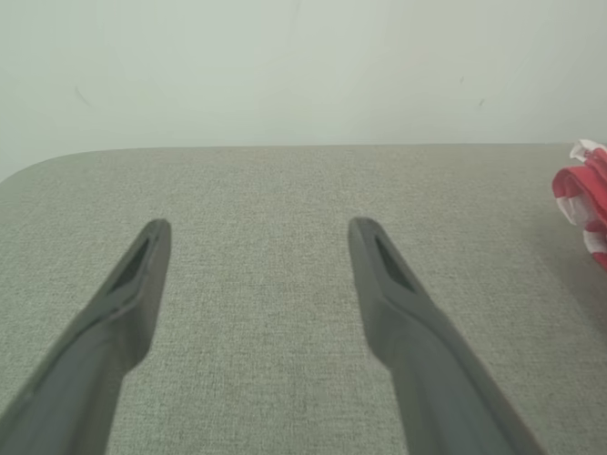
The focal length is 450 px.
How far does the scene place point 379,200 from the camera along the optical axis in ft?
1.244

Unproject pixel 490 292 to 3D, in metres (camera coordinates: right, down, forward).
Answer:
(0.114, 0.040, 0.287)

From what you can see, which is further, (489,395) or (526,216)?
(526,216)

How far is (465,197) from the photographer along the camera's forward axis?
1.263 ft

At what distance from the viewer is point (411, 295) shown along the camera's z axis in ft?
0.303

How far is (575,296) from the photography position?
288 mm

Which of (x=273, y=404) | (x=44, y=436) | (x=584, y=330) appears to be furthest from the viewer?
(x=584, y=330)

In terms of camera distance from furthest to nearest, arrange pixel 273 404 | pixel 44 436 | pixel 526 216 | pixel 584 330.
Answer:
pixel 526 216 > pixel 584 330 > pixel 273 404 > pixel 44 436

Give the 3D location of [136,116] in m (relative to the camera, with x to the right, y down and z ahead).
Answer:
(-0.256, -0.172, 0.655)

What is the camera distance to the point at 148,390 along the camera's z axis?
225 millimetres

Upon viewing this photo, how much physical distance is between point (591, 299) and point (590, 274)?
0.026 meters

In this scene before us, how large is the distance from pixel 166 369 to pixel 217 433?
0.154 ft

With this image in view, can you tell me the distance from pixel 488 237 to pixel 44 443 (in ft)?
1.069

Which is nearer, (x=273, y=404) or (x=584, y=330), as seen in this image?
(x=273, y=404)

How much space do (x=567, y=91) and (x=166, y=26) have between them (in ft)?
1.901

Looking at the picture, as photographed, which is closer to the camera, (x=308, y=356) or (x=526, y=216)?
(x=308, y=356)

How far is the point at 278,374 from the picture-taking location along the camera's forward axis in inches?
9.34

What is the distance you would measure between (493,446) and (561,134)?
29.27 inches

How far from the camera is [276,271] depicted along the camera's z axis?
29.9 cm

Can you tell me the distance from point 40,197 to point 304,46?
402mm

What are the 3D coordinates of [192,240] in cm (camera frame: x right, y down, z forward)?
(-8.3, 1.0, 32.6)

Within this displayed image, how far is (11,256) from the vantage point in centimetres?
31.8

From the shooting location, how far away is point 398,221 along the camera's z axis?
0.349 metres
